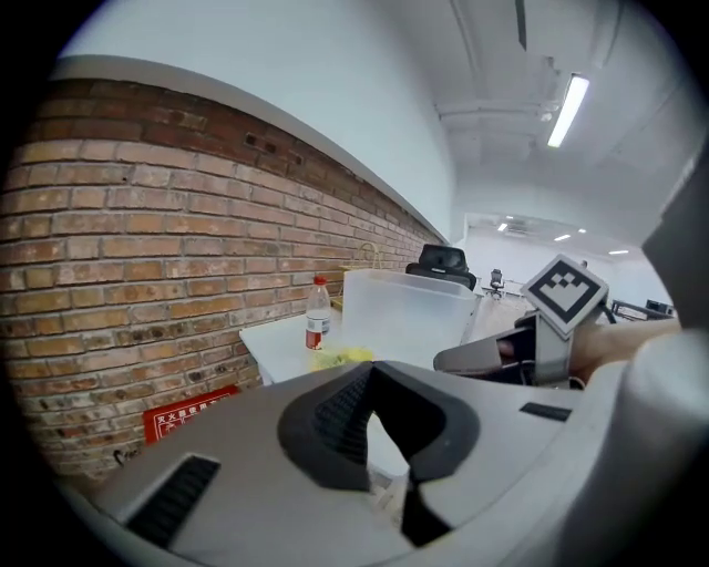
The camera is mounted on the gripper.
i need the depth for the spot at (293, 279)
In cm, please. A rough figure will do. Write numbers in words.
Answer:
Sixty-two centimetres
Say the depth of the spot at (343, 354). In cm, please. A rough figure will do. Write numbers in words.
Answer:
Thirty-three centimetres
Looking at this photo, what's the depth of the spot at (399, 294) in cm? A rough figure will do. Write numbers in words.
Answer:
Thirty-eight centimetres
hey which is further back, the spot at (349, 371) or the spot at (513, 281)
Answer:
The spot at (513, 281)
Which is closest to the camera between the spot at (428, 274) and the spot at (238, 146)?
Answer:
The spot at (238, 146)
